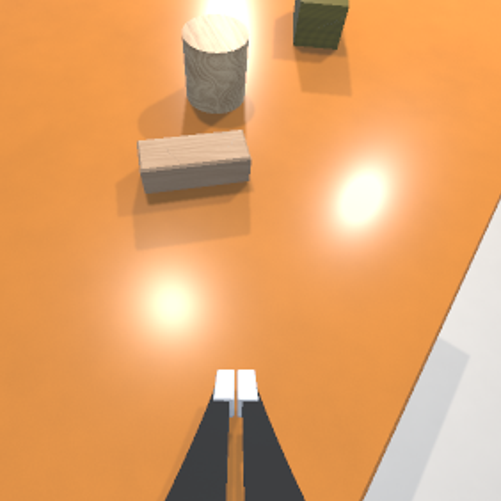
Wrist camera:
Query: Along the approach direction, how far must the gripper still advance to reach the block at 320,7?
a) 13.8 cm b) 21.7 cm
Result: a)
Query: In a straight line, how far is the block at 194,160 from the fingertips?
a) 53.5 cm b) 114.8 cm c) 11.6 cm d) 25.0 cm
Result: c)
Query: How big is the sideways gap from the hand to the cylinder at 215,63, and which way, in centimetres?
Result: 1.2 cm to the left.
